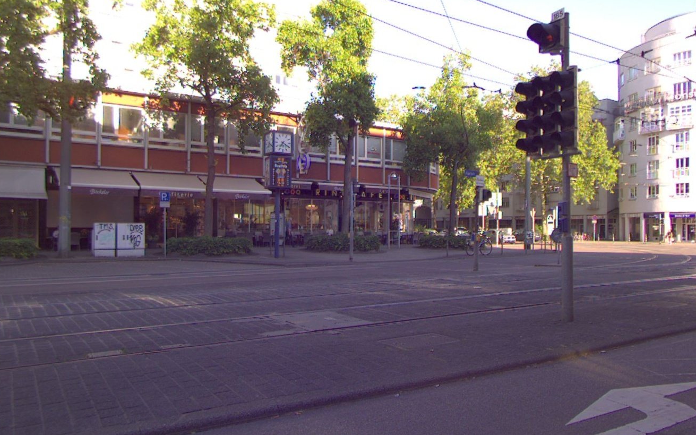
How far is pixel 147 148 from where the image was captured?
88.7ft

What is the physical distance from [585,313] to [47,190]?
1031 inches

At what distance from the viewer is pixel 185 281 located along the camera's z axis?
1191 centimetres

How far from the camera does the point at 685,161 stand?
5974cm

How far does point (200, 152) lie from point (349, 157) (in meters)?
10.4

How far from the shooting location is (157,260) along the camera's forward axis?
20389mm

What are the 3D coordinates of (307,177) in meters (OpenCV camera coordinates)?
(-2.56, -2.45, 32.90)

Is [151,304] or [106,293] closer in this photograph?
[151,304]

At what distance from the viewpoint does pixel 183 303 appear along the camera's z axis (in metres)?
8.59

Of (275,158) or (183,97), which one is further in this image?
(183,97)

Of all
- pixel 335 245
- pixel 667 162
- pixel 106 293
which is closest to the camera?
pixel 106 293

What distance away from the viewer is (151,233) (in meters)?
28.1

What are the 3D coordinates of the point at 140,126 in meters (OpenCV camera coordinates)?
(-10.81, -4.53, 26.97)

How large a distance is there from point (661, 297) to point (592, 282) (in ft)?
7.86

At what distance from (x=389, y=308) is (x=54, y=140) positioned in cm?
2243

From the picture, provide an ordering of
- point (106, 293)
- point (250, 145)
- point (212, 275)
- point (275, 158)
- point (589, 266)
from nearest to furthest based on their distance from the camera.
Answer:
point (106, 293) → point (212, 275) → point (589, 266) → point (275, 158) → point (250, 145)

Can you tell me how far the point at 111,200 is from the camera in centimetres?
2780

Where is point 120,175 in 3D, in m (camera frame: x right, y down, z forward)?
(-11.14, -1.99, 25.33)

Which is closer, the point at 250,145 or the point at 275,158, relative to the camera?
the point at 275,158

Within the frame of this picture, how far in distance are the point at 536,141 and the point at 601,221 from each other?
74585 millimetres

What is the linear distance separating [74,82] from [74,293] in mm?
12216

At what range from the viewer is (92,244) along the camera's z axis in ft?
71.4

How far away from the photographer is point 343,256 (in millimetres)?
23256
